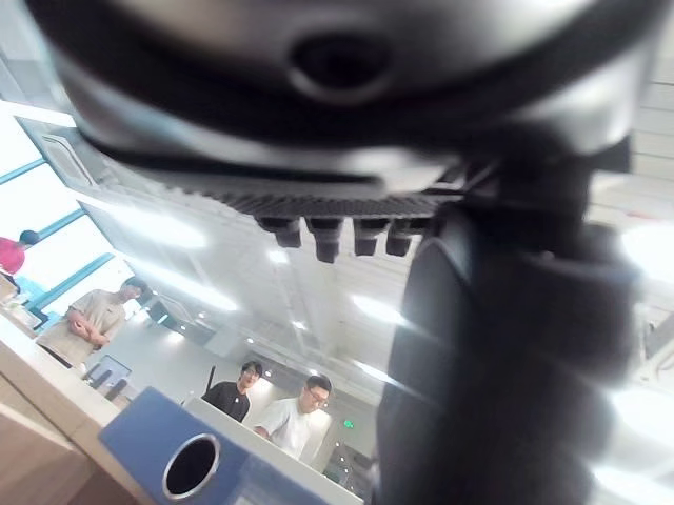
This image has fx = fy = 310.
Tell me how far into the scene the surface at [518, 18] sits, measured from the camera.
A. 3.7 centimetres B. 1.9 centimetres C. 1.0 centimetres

A.

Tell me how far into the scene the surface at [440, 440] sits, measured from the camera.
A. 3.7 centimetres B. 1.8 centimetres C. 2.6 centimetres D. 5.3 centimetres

D.

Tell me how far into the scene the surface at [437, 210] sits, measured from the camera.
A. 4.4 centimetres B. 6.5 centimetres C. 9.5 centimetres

B.

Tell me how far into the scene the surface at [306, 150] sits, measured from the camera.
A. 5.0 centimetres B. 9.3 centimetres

A.

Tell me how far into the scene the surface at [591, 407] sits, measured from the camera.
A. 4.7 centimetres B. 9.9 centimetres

A.

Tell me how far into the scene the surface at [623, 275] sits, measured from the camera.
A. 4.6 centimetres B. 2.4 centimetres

A.

